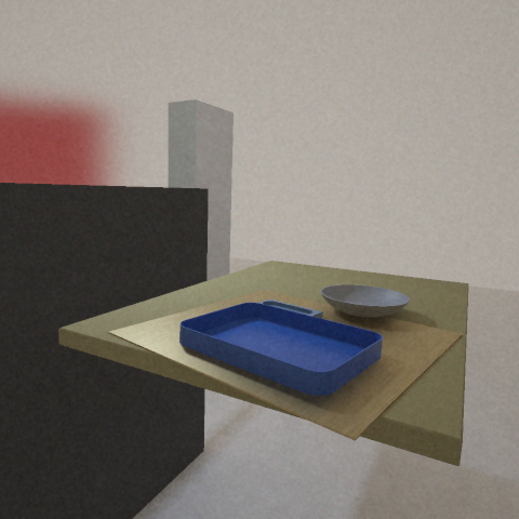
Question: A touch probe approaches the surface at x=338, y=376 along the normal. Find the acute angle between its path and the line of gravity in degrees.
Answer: about 90°

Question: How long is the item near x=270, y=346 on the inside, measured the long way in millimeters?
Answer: about 234 mm

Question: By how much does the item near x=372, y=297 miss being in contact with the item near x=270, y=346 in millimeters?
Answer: about 92 mm

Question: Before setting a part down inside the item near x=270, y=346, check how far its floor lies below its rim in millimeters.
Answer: about 25 mm

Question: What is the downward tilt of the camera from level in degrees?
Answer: about 9°

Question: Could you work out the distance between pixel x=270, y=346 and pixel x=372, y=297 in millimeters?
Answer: about 322 mm

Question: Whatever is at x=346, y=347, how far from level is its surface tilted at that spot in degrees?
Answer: about 2°

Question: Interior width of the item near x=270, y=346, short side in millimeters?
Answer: about 170 mm

